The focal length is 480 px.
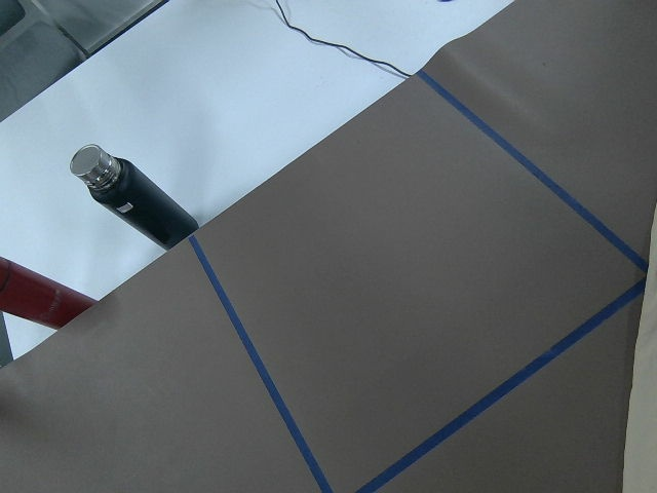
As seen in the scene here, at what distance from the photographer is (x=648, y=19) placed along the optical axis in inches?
24.24

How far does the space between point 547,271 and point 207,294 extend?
1.361 ft

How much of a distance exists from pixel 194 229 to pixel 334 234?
27.9 centimetres

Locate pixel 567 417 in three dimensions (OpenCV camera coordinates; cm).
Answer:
(23.0, 16.3, 46.1)

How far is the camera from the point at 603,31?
628 mm

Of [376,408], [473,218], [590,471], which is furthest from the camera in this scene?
[473,218]

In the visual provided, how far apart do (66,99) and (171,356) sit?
0.76m

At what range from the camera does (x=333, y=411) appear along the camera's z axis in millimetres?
525

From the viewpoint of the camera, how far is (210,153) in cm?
87.7

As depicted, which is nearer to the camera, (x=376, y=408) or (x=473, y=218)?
(x=376, y=408)

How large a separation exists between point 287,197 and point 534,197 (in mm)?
313

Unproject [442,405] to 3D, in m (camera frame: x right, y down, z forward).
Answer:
(0.118, 0.162, 0.497)

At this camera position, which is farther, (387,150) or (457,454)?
(387,150)

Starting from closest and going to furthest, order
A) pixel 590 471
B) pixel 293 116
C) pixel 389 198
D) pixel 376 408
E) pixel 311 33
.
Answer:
pixel 590 471 → pixel 376 408 → pixel 389 198 → pixel 293 116 → pixel 311 33

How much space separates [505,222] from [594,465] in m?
0.26

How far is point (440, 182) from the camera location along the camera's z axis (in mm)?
603

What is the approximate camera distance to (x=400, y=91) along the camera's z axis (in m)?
0.68

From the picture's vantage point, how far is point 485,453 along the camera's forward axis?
468 millimetres

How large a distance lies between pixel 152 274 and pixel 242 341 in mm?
179

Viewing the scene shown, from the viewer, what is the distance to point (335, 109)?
83.5 centimetres

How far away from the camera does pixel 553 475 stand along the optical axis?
44.6cm

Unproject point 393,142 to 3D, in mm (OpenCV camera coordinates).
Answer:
(88, -145, 647)
